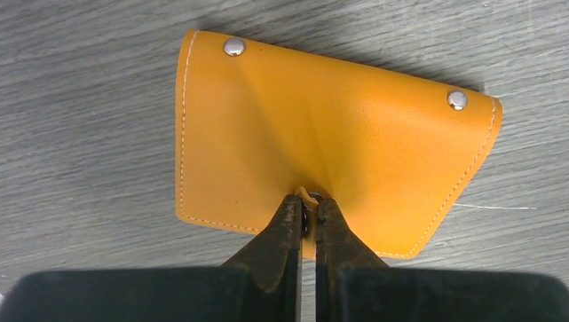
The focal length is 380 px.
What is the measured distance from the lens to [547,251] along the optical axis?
16.9 cm

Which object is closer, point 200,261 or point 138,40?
point 138,40

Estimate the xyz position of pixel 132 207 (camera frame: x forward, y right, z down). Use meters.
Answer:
(0.175, -0.067, 0.020)

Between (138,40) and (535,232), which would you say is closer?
(138,40)

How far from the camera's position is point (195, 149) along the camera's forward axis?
134 millimetres

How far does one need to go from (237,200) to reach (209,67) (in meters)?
0.05

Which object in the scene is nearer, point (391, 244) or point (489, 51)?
point (489, 51)

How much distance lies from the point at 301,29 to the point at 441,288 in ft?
0.36

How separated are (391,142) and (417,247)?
51 millimetres

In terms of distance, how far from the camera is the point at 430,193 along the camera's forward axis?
134mm

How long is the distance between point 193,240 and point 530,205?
15.1 centimetres

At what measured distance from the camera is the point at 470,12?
0.12 m

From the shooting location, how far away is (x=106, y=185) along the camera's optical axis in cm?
17.0

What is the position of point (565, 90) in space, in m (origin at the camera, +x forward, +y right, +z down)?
(0.128, 0.101, -0.025)

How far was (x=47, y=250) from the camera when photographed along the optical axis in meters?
0.20

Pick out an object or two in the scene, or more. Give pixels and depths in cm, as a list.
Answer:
- counter (71, 51): 13.9 cm
- card holder (328, 129): 12.5 cm

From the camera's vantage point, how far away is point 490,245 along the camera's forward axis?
0.558ft

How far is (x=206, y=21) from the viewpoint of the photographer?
0.13 m
